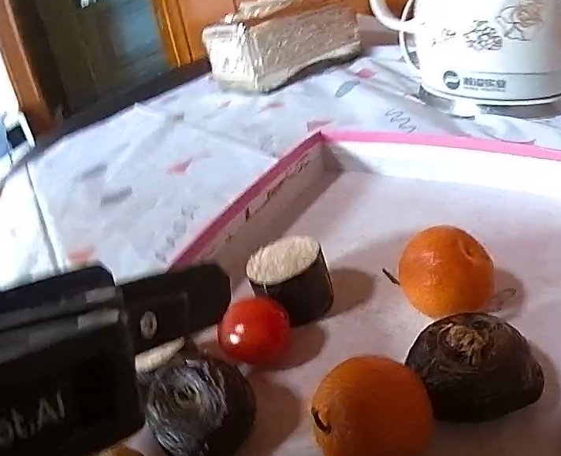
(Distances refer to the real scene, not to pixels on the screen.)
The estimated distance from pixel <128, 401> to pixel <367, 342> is 141 mm.
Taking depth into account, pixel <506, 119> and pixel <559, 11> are 112 mm apart.
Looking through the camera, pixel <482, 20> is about 347 mm away.
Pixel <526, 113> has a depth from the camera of 377 mm.
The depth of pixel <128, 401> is 72 mm.
